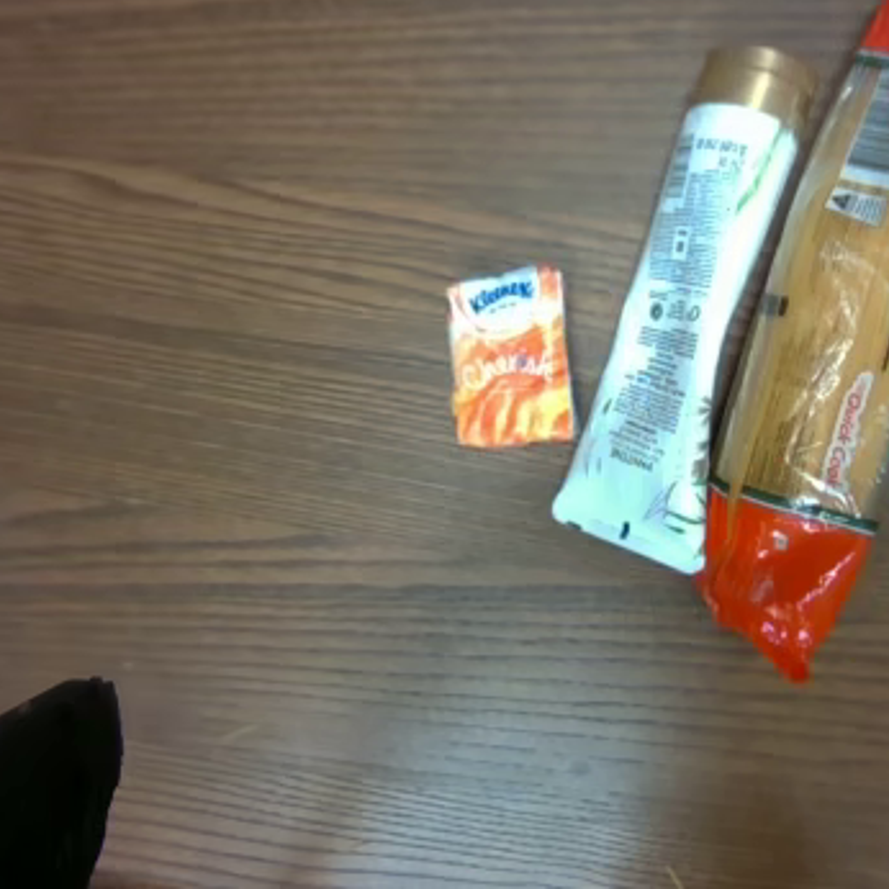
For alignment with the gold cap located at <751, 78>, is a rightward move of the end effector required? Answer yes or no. Yes
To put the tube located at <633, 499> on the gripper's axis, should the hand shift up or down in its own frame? Down
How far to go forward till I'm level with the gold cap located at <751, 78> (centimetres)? 28 cm
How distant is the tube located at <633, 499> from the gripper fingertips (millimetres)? 263 mm
